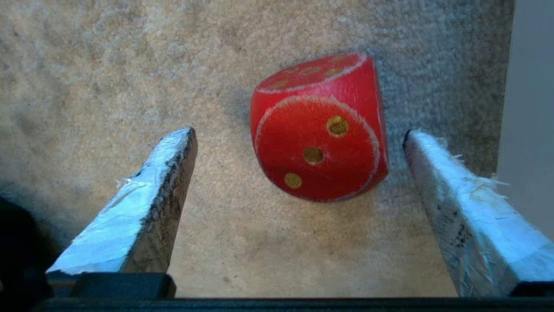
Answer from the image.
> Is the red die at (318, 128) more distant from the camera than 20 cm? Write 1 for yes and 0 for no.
0
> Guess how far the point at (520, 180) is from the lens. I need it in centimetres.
14 cm.
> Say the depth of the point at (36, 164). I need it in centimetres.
25 cm.
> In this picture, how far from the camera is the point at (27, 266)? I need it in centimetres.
30 cm.
